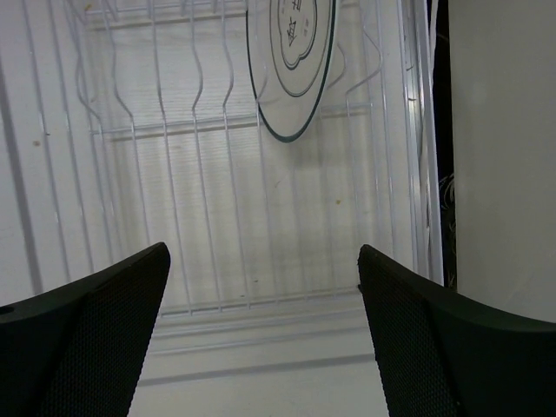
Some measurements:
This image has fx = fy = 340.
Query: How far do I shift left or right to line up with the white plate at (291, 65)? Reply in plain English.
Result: The arm's lateral step to align the jaws with the white plate at (291, 65) is 1.6 centimetres to the right.
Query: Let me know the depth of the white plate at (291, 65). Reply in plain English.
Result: In camera coordinates, the white plate at (291, 65) has a depth of 26.9 centimetres.
